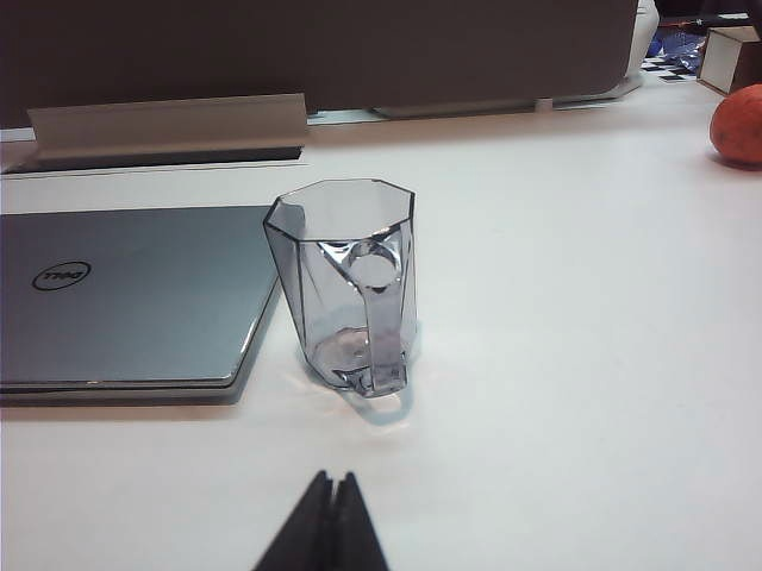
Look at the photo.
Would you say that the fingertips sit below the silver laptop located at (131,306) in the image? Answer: Yes.
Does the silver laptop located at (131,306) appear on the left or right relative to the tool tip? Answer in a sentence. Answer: To line up with the silver laptop located at (131,306), the gripper must shift left.
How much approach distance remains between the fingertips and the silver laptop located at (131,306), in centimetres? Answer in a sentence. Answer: The approach depth from the fingertips to the silver laptop located at (131,306) is about 23.8 centimetres.
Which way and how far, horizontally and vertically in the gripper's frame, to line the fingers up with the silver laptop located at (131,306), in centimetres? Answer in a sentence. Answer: The alignment correction needed for the silver laptop located at (131,306) in gripper coordinates is 16.8 centimetres left and 12.2 centimetres down.
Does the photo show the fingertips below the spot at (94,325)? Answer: Yes.
